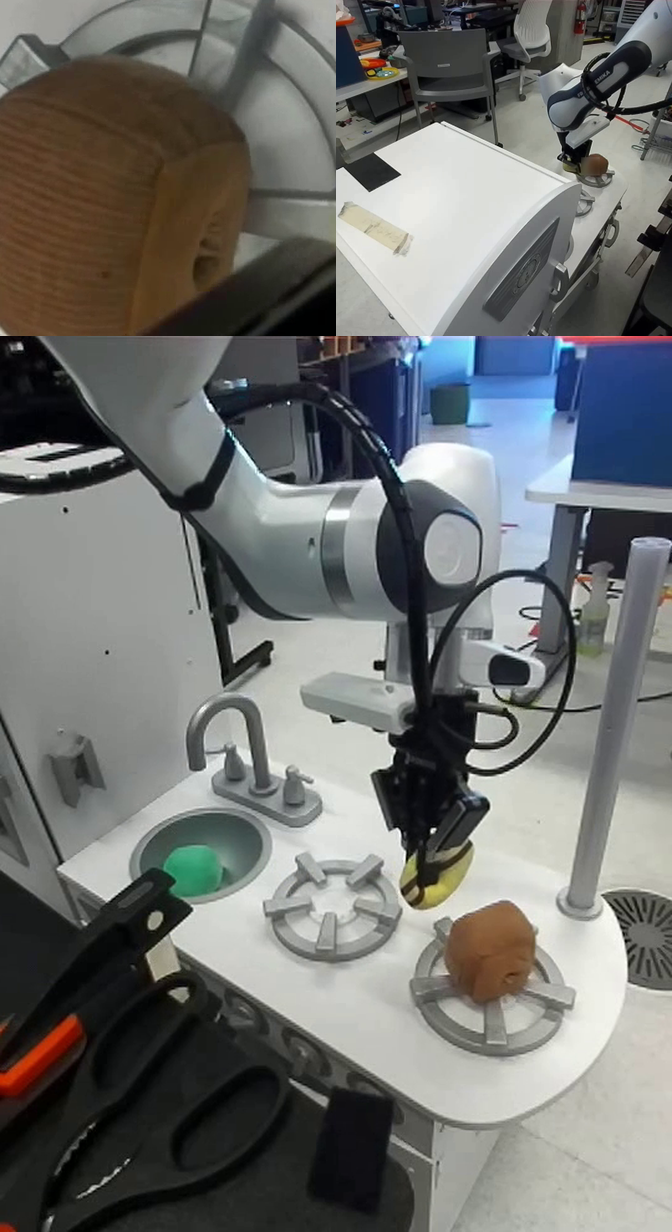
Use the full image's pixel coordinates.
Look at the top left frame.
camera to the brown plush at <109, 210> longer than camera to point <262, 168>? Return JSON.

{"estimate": false}

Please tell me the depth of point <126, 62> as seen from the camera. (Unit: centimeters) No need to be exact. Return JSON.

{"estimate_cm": 21}

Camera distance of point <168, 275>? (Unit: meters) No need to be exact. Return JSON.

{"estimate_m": 0.20}

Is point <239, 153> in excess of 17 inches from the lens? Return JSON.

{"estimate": false}

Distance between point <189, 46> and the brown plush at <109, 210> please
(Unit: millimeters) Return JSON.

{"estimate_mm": 95}

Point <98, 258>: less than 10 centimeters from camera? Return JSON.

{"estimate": false}

